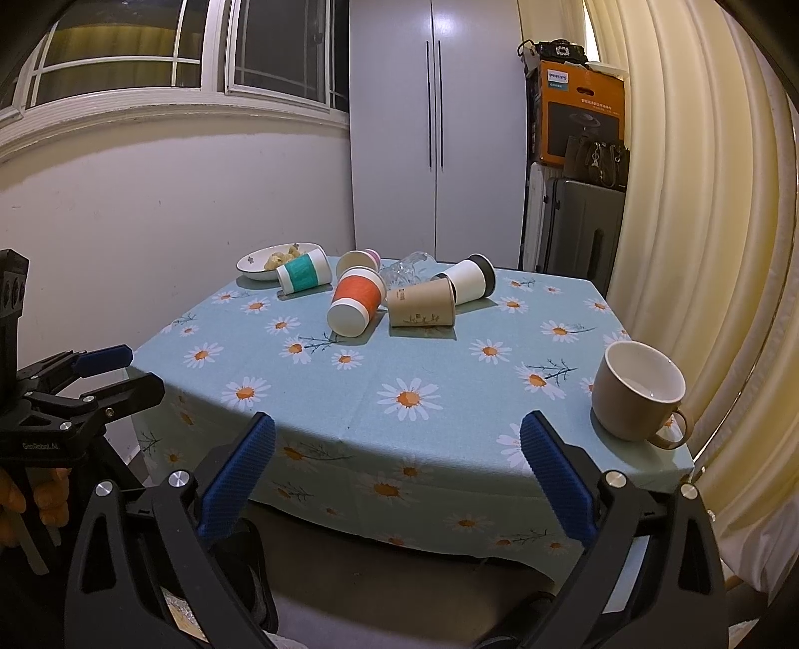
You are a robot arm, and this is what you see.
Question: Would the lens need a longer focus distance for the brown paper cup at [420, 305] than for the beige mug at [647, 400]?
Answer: Yes.

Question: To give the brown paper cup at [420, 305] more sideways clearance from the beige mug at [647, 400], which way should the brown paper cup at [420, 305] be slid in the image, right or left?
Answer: Left.

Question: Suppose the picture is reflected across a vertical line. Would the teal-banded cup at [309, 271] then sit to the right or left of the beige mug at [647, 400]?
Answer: Right.

